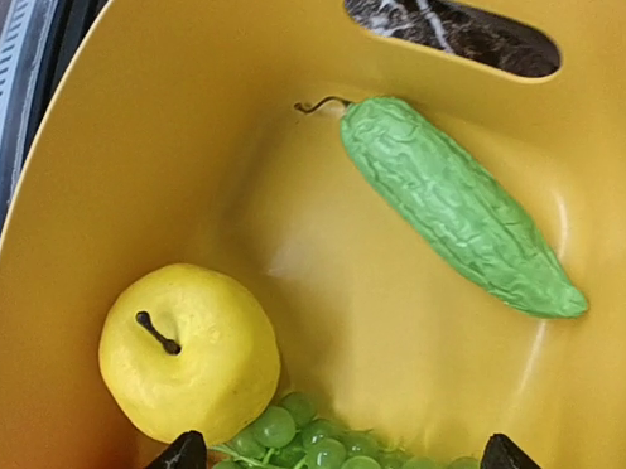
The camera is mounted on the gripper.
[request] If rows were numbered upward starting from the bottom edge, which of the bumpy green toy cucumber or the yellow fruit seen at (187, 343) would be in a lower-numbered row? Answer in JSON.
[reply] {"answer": "the yellow fruit"}
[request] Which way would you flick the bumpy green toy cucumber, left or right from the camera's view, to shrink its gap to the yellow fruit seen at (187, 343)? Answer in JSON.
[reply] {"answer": "left"}
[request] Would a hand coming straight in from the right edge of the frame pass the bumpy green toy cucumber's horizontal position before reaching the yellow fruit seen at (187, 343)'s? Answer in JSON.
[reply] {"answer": "yes"}
